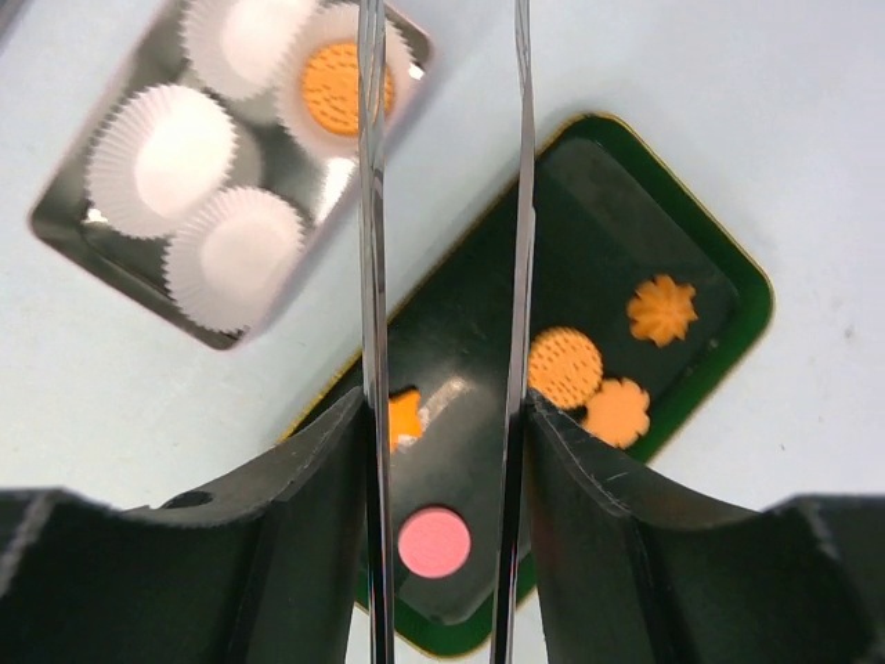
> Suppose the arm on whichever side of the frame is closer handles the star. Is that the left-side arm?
no
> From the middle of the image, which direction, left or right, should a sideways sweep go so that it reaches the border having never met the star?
left
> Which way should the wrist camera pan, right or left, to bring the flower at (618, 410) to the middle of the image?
right
